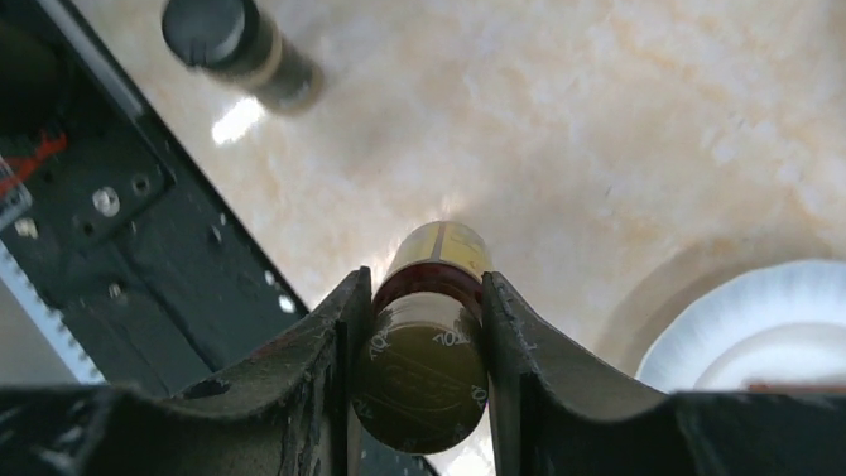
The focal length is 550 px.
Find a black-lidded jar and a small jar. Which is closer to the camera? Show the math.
Black-lidded jar: at (224, 38), depth: about 22.1 cm
Small jar: at (421, 385), depth: about 10.1 cm
Compare the depths: 10.1 < 22.1
Closer: small jar
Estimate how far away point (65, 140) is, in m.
0.320
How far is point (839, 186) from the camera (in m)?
0.312
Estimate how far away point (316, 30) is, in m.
0.327
